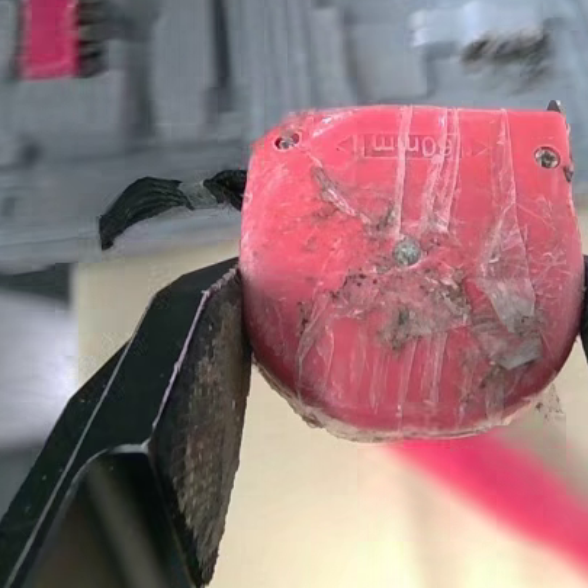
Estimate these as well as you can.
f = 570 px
Tell me the width of the red tape measure at (x=410, y=269) in the real world.
It measures about 5.5 cm.

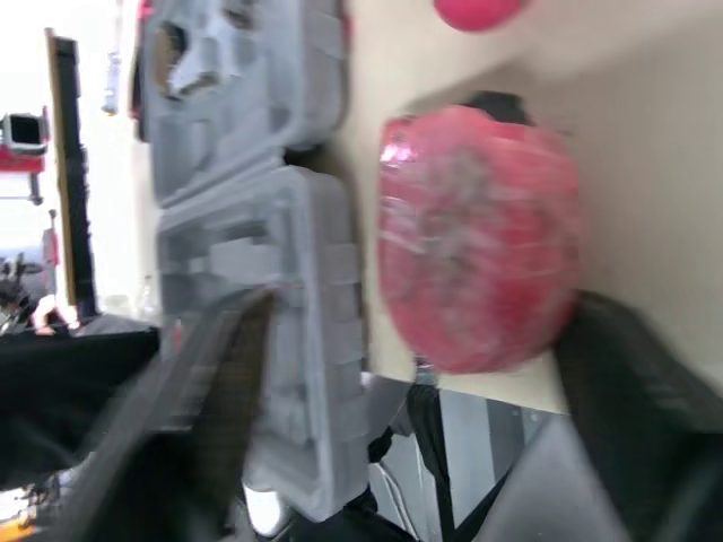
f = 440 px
Tell me the width of the tape measure at (x=473, y=230) in the real world.
It measures about 4.3 cm.

